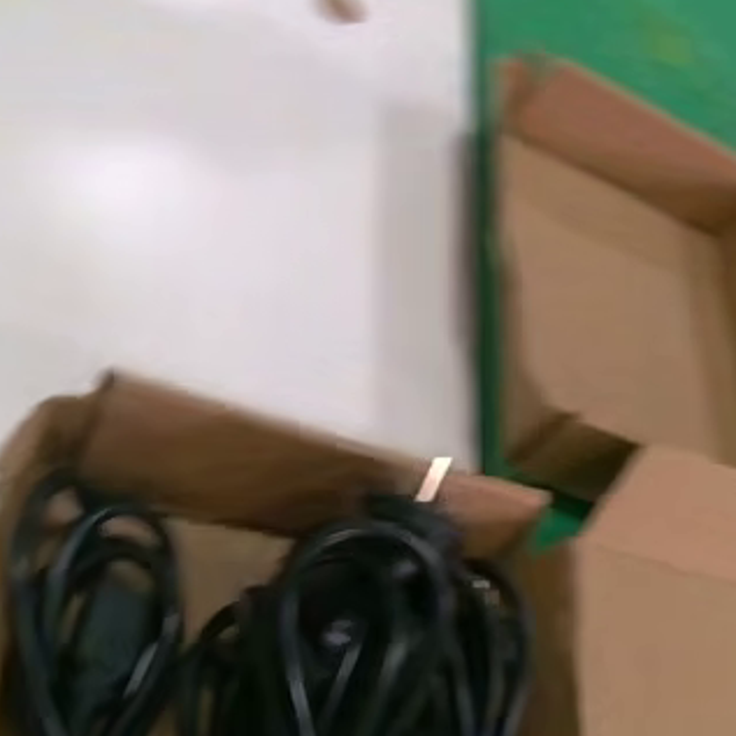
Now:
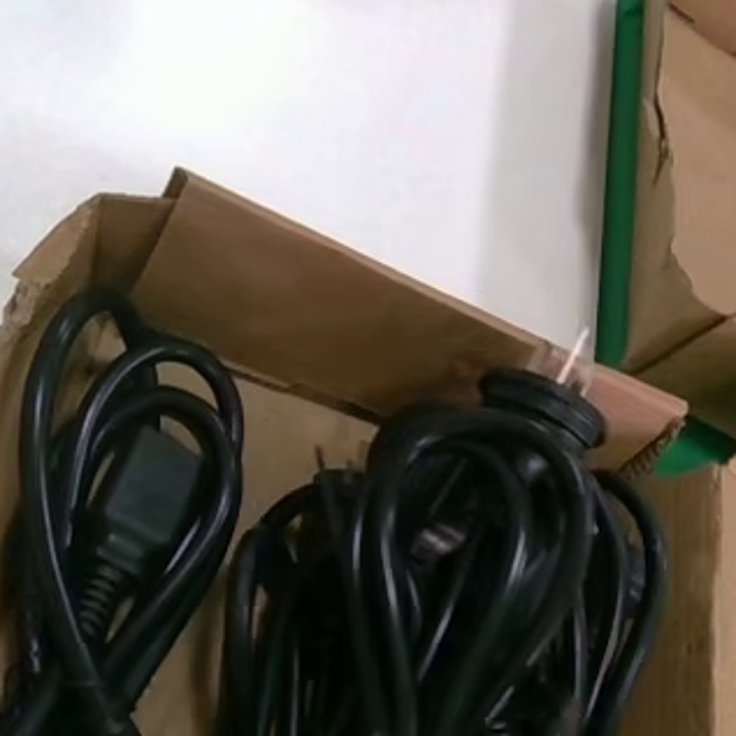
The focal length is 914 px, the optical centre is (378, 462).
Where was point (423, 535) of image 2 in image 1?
[324, 632]
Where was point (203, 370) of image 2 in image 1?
[142, 520]
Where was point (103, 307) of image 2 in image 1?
[63, 485]
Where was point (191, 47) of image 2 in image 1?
[109, 239]
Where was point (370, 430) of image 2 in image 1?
[286, 544]
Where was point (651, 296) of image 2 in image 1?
[517, 398]
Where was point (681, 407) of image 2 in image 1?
[538, 495]
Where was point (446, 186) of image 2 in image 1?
[336, 324]
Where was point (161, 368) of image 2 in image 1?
[109, 523]
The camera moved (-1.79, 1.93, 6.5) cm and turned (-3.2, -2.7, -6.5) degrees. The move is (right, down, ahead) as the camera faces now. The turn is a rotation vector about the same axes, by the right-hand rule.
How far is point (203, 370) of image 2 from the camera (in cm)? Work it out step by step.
Same point in image 1: (142, 520)
Lens distortion: small
Without the rotation = (142, 520) rotated by (3.2, 2.7, 6.5) degrees = (186, 444)
Disparity in y = 444 − 370 = 74 px
Pixels from centre = 444 − 462 = -18 px
Depth = (focal length × move down − pixels from centre × move ahead) ÷ disparity = (914 × 1.93 − (-18) × 6.5) ÷ 74 = (1764.02 − (-117)) ÷ 74 = 1881.02 ÷ 74 = 25.4 cm
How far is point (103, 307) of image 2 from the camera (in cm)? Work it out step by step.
Same point in image 1: (63, 485)
Lens distortion: small
Without the rotation = (63, 485) rotated by (3.2, 2.7, 6.5) degrees = (112, 401)
Disparity in y = 401 − 307 = 94 px
Pixels from centre = 401 − 462 = -61 px
Depth = (focal length × move down − pixels from centre × move ahead) ÷ disparity = (914 × 1.93 − (-61) × 6.5) ÷ 94 = (1764.02 − (-396.5)) ÷ 94 = 2160.52 ÷ 94 = 23.0 cm
